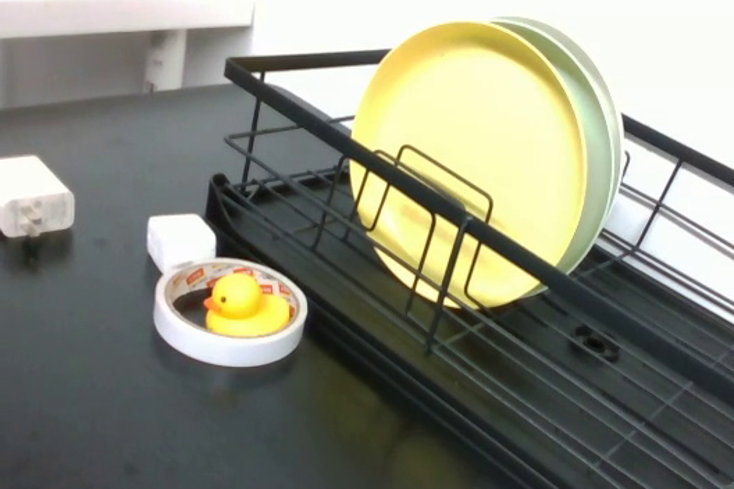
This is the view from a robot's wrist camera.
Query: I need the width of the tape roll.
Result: 0.091m
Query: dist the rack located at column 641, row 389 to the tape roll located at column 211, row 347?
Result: 0.288m
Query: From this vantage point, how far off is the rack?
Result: 0.582m
